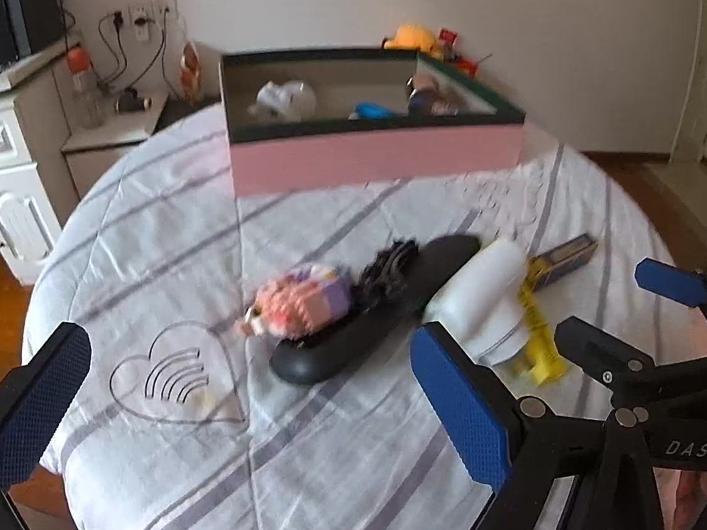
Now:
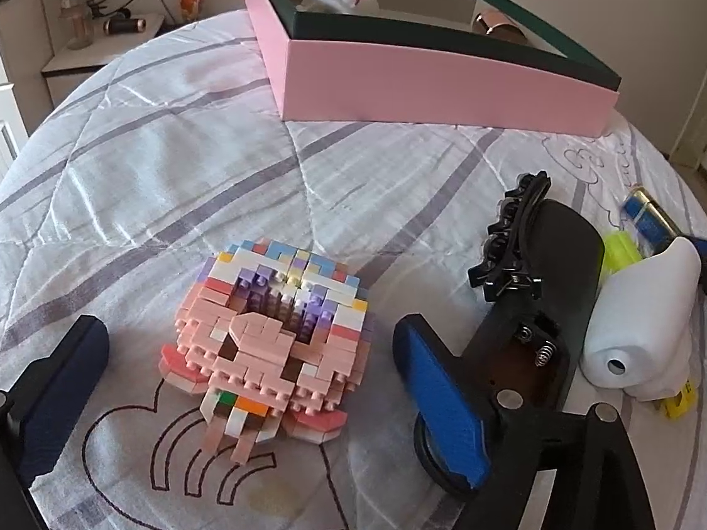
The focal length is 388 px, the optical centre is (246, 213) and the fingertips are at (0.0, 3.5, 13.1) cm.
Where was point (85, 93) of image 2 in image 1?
[105, 185]
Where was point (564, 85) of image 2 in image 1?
[470, 134]
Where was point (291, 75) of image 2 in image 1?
[237, 169]
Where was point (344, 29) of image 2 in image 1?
[271, 132]
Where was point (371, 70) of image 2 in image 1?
[291, 158]
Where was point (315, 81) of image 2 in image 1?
[254, 171]
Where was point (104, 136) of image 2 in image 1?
[120, 216]
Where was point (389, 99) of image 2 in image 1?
[313, 173]
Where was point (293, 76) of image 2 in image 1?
[237, 169]
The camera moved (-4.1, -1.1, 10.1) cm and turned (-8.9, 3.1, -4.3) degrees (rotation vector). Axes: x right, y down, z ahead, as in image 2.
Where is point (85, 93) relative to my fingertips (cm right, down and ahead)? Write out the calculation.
Same point in image 1: (105, 185)
Lens distortion: too large to triangulate
Depth ~ 22.1 cm
Right of the camera ~ -10.1 cm
Down from the camera ~ -7.6 cm
From the fingertips = (right, down, depth) - fingertips = (-10.1, -7.6, 22.1) - (0.0, 3.5, 13.1) = (-10.1, -11.1, 9.0) cm
Between the fingers? no
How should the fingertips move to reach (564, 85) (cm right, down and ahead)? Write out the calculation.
Same point in image 1: (470, 134)
Lens distortion: too large to triangulate
Depth ~ 18.5 cm
Right of the camera ~ 21.5 cm
Down from the camera ~ -8.7 cm
From the fingertips = (right, down, depth) - fingertips = (21.5, -8.7, 18.5) - (0.0, 3.5, 13.1) = (21.5, -12.2, 5.4) cm
Between the fingers? no
